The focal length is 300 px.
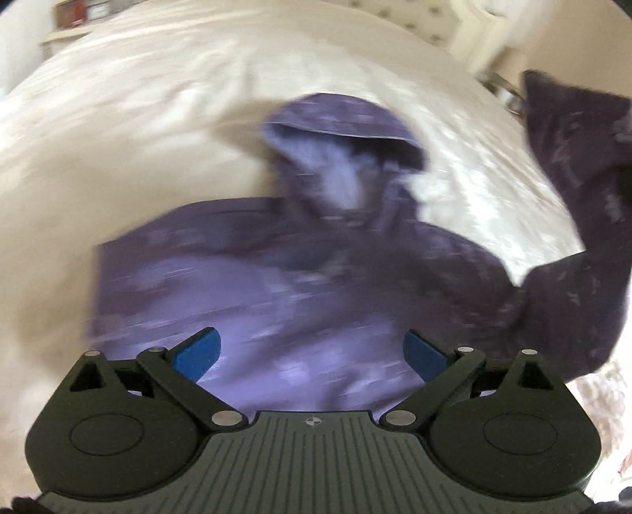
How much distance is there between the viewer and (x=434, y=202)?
400mm

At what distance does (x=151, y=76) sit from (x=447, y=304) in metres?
0.546

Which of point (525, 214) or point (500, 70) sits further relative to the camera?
point (500, 70)

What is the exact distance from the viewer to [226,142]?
1.067ft

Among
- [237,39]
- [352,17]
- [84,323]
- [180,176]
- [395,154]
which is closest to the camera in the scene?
[84,323]

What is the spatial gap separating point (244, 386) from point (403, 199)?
0.286m

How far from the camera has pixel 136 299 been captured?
0.192 metres

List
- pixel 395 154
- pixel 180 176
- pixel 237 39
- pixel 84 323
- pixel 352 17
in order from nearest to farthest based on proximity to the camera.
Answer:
pixel 84 323, pixel 180 176, pixel 395 154, pixel 237 39, pixel 352 17

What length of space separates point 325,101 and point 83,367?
1.245 feet

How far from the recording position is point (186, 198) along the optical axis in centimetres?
26.8

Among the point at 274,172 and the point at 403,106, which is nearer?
the point at 274,172

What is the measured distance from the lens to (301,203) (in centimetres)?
29.4

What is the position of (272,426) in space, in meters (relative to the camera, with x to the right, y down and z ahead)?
(-0.010, 0.036, 0.058)

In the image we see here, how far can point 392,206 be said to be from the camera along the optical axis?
1.129 feet

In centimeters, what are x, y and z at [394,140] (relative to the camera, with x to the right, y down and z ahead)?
(11.2, -18.1, 38.5)

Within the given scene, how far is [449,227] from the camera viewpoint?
1.255ft

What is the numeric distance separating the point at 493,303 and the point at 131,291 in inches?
14.62

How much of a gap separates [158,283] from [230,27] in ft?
2.491

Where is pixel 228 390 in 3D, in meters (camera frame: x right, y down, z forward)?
(-0.055, 0.077, 0.166)

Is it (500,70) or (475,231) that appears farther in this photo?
(500,70)

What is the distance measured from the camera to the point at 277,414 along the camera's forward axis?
6.2cm

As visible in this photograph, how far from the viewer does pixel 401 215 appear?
0.340 m

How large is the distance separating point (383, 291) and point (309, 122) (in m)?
0.218
